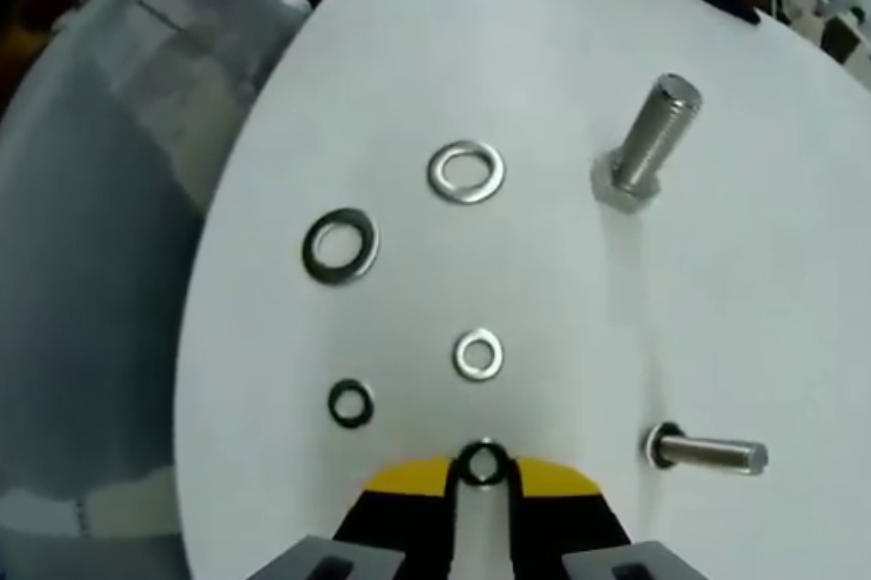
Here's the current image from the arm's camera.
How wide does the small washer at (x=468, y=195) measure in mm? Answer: 35 mm
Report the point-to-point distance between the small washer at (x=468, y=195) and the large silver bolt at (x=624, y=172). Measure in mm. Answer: 70 mm
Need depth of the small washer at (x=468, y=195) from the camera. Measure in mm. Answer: 153 mm
